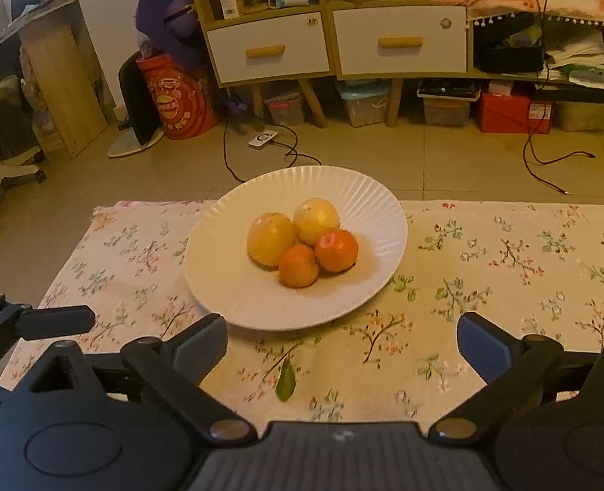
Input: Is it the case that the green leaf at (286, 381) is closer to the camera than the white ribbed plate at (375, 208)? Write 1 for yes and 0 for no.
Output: 1
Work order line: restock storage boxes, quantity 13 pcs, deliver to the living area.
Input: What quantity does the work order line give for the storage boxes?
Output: 13 pcs
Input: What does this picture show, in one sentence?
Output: It shows a gripper's view of a plate of fruit on a flower-patterned cloth, with a low cabinet and storage boxes in the background.
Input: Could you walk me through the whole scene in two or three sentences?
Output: A white plate with a ribbed rim holds four round yellow and orange fruits on a floral cloth, with a single green leaf lying nearby. Black gripper jaws reach in from the bottom of the view. Behind, there is a tiled floor with cables, a low cabinet with white drawers, storage boxes and a red bag or container.
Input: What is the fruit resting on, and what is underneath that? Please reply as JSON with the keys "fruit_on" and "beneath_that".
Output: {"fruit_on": "white plate", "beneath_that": "floral cloth"}
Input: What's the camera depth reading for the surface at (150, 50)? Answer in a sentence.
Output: By my estimate, the surface at (150, 50) is 118.2 centimetres from the camera.
